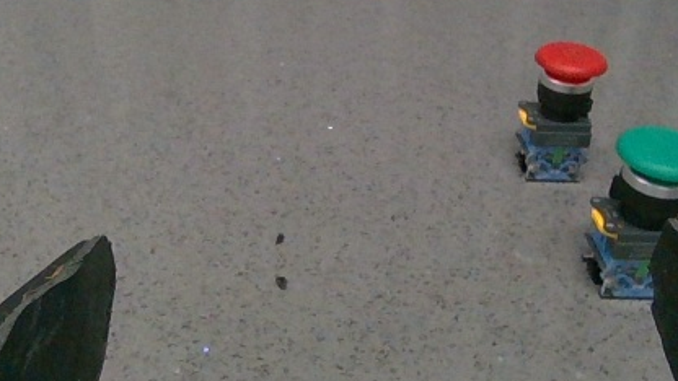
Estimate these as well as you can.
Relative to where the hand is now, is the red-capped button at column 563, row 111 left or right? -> Right, that's it.
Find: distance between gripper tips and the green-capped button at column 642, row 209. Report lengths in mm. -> 222 mm from the fingertips.
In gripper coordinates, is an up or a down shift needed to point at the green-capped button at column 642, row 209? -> The gripper should go down.
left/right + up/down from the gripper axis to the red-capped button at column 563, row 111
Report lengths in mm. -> It's 131 mm to the right and 109 mm down in the gripper's frame.
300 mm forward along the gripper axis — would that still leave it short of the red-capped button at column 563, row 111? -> nope
